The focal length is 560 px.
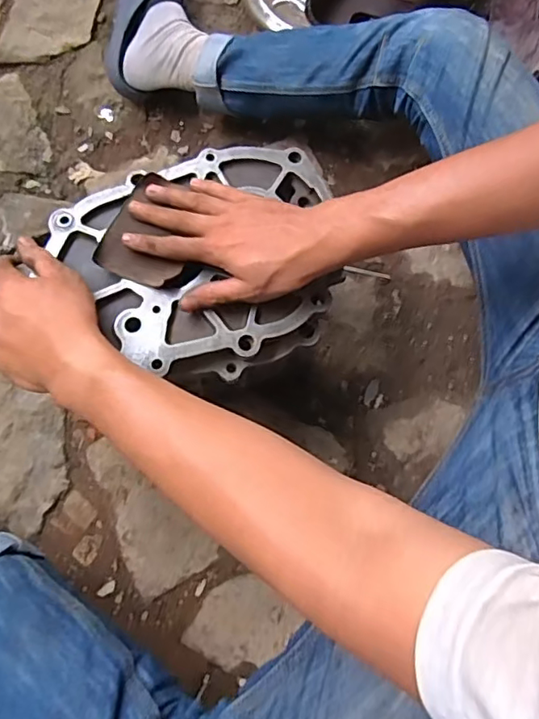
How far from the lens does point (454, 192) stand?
37.1cm

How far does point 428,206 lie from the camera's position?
0.378m

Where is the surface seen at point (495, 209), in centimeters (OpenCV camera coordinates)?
(15.8, -10.7, 36.8)

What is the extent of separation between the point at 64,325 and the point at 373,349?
16.05 inches

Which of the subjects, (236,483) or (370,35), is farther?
(370,35)

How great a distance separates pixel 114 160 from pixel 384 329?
1.473 feet

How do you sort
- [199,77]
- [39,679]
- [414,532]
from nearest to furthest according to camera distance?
[414,532], [39,679], [199,77]

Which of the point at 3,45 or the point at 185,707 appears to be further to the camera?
the point at 3,45

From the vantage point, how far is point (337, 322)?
70.9cm

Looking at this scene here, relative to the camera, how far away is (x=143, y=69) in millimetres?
713

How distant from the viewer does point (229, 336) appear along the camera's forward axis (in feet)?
1.519

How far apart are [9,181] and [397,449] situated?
62.9 cm

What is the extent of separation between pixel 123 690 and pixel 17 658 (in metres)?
0.093

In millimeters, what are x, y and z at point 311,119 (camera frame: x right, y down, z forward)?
(60, -345, 742)

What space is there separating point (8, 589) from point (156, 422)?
0.296m

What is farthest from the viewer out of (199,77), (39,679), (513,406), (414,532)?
(199,77)

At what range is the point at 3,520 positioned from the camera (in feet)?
2.265

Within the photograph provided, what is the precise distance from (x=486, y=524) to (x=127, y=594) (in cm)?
42.7

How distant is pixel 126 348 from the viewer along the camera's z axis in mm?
455

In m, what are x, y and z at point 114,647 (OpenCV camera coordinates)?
(-0.123, 0.222, 0.517)

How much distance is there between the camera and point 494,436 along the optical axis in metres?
0.452

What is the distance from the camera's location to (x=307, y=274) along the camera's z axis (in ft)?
1.408

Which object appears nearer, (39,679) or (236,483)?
(236,483)
